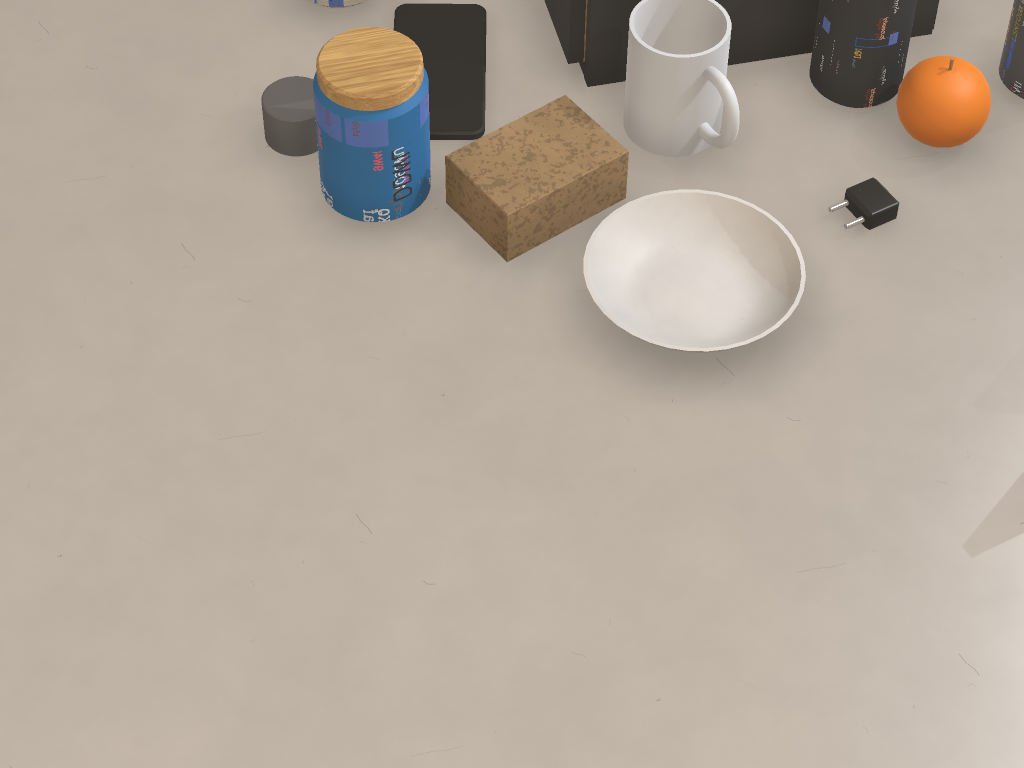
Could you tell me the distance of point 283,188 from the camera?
5.326ft

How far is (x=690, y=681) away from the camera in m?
1.355

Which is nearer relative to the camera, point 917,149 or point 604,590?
point 604,590

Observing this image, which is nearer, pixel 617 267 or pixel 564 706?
pixel 564 706

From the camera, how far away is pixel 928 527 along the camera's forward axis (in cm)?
143.1

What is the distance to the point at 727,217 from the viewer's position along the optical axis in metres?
1.580

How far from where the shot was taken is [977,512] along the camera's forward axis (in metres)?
1.439

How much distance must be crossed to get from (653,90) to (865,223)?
0.580 feet

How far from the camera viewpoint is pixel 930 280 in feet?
5.150

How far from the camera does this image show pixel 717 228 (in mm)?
1582

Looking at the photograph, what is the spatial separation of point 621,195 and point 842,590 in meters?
0.361

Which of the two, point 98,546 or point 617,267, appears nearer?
point 98,546

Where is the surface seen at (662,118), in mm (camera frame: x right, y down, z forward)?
(108, -190, 1620)

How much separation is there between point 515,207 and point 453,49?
8.47 inches

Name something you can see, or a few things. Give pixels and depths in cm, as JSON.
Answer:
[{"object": "cylinder", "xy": [290, 116], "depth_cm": 161.9}, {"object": "bowl", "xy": [694, 270], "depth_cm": 156.9}]

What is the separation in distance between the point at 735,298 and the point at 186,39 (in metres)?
0.483

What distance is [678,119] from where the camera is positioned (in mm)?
1619

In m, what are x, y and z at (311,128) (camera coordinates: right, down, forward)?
(-0.144, -0.184, 1.627)
